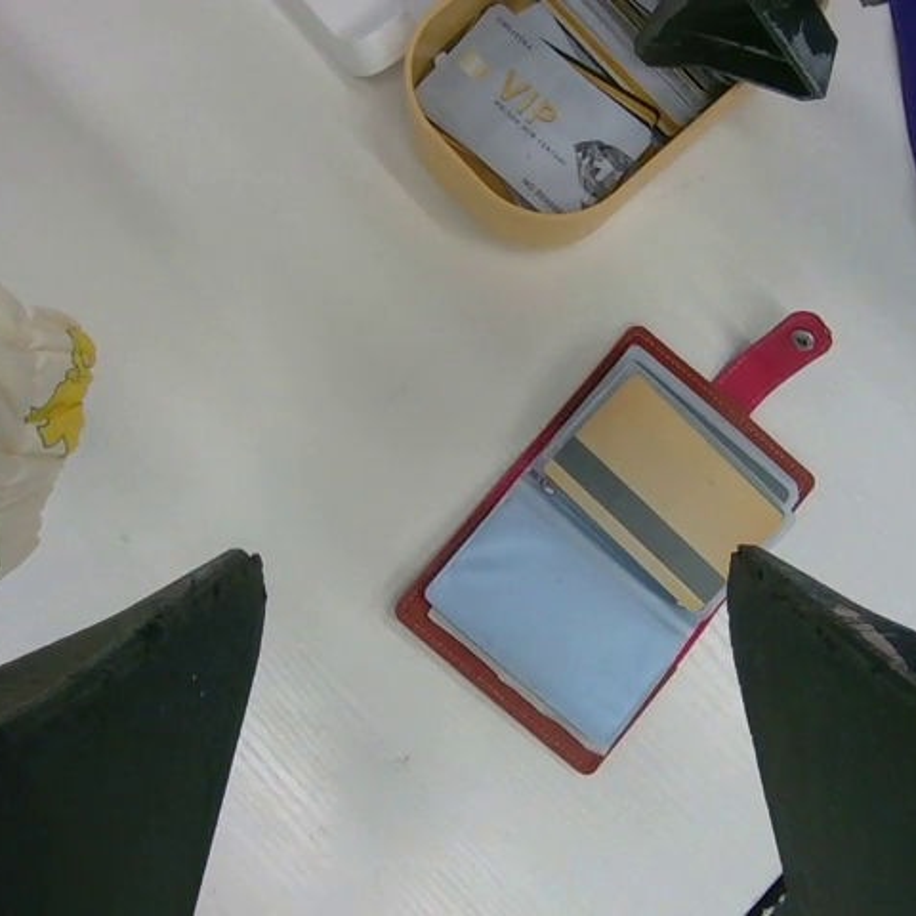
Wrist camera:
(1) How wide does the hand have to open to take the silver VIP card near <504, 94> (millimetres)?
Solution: 53 mm
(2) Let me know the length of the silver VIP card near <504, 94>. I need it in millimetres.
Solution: 85 mm
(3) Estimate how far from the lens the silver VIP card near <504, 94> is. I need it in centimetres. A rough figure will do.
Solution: 33 cm
